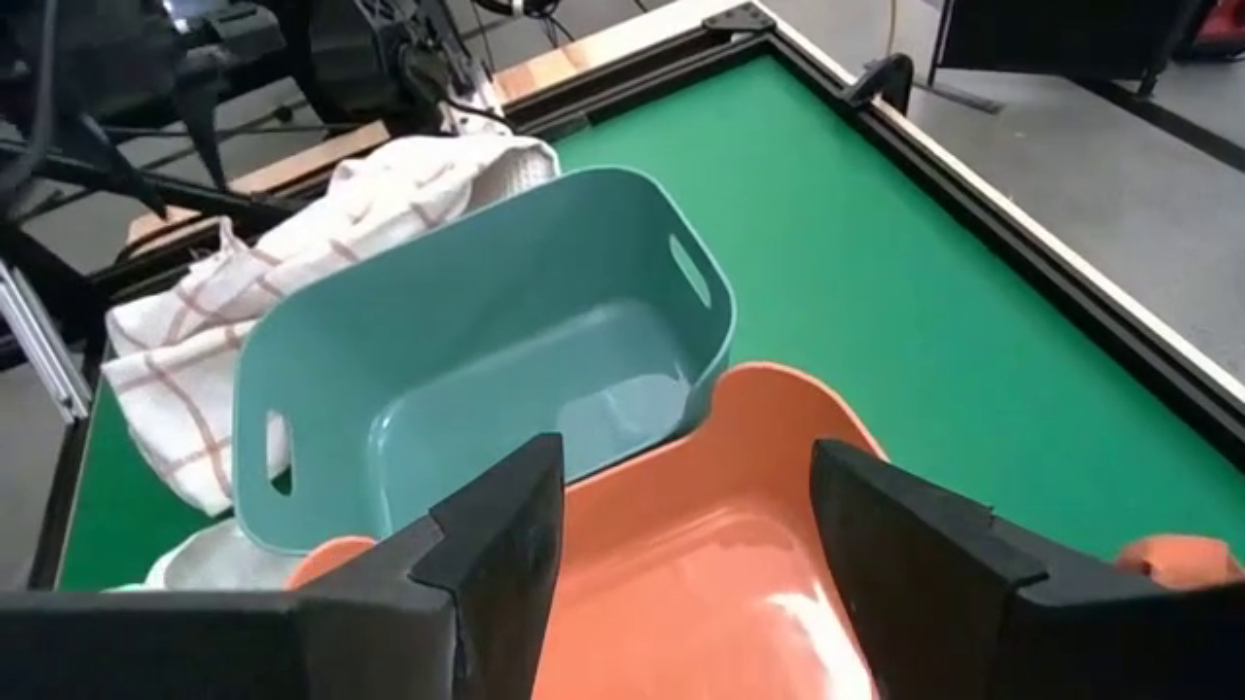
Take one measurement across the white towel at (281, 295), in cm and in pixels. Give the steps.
True size ≈ 30.9 cm
Opposite edges: (136, 442), (437, 138)
Apparent size = √((437 − 136)² + (442 − 138)²) = 428 px
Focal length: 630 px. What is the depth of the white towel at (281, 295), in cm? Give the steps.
Depth = focal length × true size / apparent size = 630 × 30.9 / 428 = 45.5 cm
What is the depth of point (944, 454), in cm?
38.2
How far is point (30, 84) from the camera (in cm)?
32.3
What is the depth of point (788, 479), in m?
0.35
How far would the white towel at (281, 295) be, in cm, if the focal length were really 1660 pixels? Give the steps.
Depth = focal length × true size / apparent size = 1660 × 30.9 / 428 = 119.8 cm
